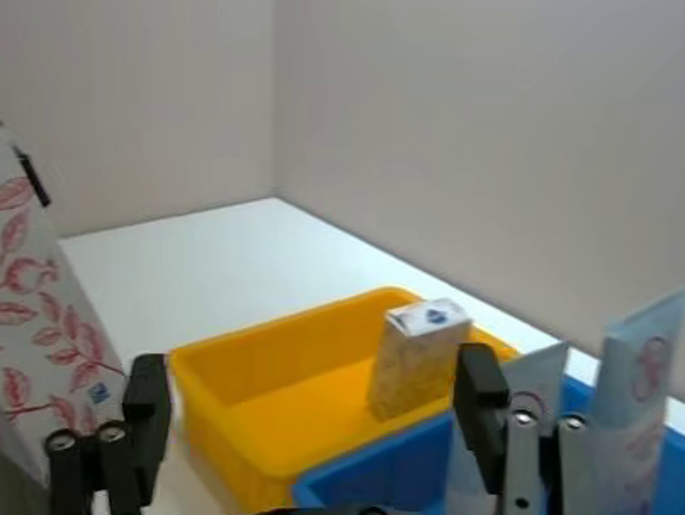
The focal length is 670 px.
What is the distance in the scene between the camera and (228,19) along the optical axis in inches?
37.95

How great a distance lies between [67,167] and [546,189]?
632 mm

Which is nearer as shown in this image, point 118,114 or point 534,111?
point 534,111

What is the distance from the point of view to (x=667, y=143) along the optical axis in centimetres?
55.4

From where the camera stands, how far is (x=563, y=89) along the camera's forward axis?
619 millimetres

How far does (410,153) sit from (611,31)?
28.2 cm

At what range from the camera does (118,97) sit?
916 mm

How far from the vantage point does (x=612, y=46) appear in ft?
1.883

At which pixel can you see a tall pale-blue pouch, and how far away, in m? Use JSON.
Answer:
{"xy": [634, 379], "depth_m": 0.352}

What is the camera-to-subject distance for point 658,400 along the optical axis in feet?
1.208

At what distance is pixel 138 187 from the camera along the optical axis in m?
0.975

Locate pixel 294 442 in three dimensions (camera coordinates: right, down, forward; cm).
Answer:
(-3.8, 14.7, 52.2)

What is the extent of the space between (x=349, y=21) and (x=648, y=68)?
400mm

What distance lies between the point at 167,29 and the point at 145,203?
0.249 meters

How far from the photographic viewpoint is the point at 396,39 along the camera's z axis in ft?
2.561

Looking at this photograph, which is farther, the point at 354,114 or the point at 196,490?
the point at 354,114

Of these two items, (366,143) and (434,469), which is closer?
(434,469)

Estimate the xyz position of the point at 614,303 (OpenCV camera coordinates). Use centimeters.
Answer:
(24.9, 4.3, 63.2)
